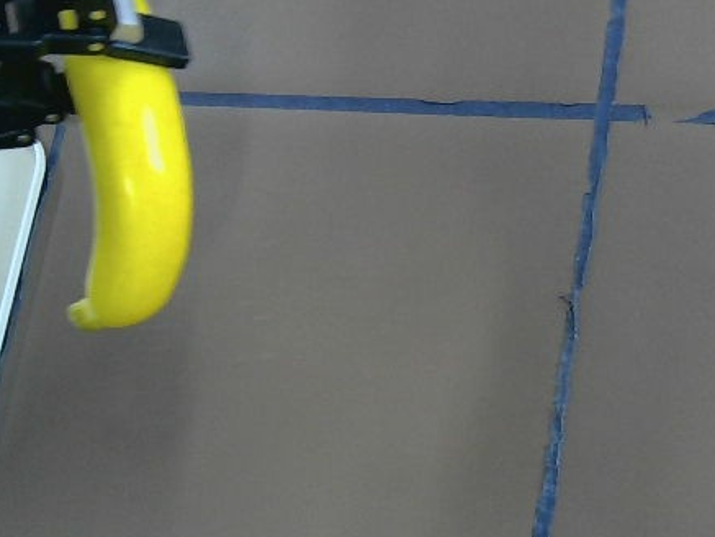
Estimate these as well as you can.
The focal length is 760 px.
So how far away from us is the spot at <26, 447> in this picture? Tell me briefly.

About 53.7 centimeters.

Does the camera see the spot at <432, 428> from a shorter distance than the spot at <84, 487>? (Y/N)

Y

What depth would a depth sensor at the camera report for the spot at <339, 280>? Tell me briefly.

Its depth is about 47.1 centimeters.

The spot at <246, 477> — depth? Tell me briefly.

Estimated at 46.8 centimeters.

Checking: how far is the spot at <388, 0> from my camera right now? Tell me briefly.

Close to 49.7 centimeters.

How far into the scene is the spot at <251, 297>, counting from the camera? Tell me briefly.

Its depth is about 49.2 centimeters.

